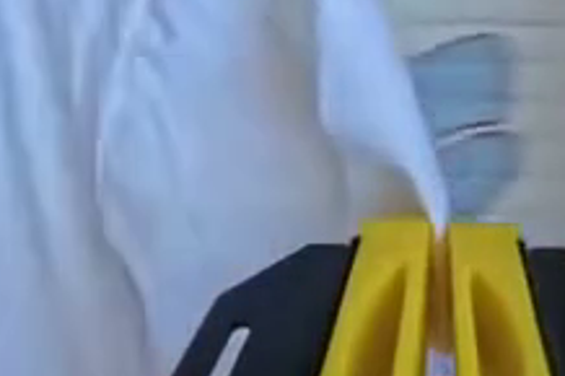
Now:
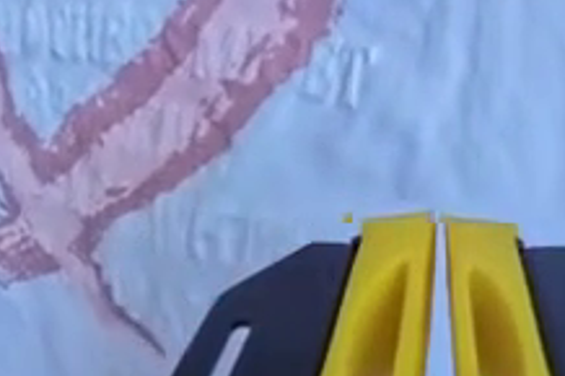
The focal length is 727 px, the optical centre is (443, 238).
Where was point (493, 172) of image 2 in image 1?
out of view
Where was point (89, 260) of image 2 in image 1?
out of view
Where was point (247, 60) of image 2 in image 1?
out of view
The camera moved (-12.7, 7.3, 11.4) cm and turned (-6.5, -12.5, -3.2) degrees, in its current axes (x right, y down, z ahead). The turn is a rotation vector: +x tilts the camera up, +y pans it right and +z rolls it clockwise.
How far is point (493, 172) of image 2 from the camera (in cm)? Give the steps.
Same point in image 1: out of view, so can't triangulate
Depth ≈ 19.2 cm
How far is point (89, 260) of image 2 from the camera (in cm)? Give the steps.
Same point in image 1: out of view, so can't triangulate
Depth ≈ 26.0 cm
